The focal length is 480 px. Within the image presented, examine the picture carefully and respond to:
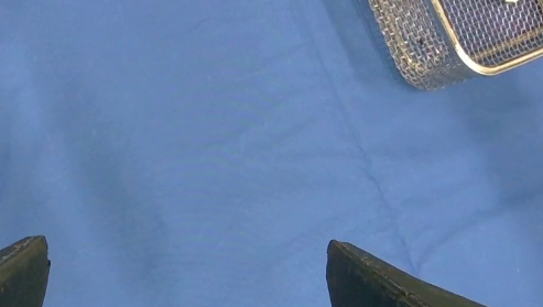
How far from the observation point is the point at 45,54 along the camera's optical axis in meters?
0.302

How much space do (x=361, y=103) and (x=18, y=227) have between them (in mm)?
263

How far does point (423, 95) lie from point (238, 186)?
17.3 centimetres

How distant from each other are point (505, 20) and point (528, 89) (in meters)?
0.062

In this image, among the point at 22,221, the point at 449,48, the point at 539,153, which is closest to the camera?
the point at 22,221

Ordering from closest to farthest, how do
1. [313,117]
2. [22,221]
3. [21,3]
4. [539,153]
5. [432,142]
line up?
[22,221]
[21,3]
[313,117]
[432,142]
[539,153]

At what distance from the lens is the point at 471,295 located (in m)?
0.387

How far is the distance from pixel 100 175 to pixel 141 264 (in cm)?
6.5

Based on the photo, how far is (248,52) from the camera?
1.170 ft

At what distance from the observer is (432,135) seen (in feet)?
1.315

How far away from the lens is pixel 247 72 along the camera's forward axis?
353 mm

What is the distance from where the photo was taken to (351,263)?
0.428ft

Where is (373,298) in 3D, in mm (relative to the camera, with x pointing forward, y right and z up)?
(115, 24, -34)

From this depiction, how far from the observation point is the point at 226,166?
333 millimetres

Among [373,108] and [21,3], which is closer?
[21,3]

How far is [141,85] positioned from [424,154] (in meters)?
0.224

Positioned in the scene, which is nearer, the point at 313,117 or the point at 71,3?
the point at 71,3

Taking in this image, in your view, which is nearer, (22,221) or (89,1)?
(22,221)

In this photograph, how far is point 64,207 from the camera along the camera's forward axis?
287 mm

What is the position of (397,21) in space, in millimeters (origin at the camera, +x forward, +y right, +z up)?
(374, 89, 95)

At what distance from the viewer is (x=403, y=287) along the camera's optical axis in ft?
0.347

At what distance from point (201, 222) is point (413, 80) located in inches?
7.75

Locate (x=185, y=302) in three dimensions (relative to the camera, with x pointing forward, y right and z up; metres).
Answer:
(0.304, -0.057, -0.099)
